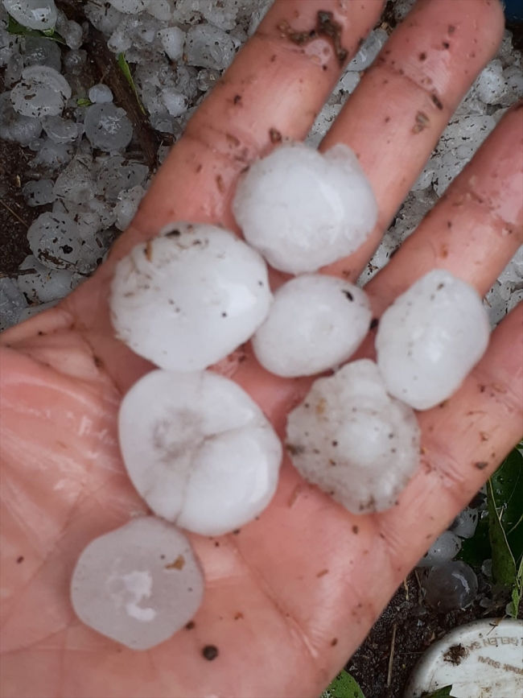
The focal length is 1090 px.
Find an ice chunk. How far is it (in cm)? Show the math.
Position in the image: (199, 450)
Edge pixels: (136, 384), (258, 513)
Size in pixels = √((258 − 136)² + (513 − 384)²) = 178 px
Actual size ≈ 3.5 cm
Depth = focal length × actual size / size in pixels = 1090 × 3.5 / 178 = 21.4 cm
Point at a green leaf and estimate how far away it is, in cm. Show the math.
Position in the image: (129, 77)
Edge pixels: (119, 53), (144, 113)
Size in pixels = √((144 − 119)² + (113 − 53)²) = 65 px
Actual size ≈ 1.7 cm
Depth = focal length × actual size / size in pixels = 1090 × 1.7 / 65 = 28.5 cm
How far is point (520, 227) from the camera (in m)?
0.228
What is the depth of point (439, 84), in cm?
23.0
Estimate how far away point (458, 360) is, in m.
0.218
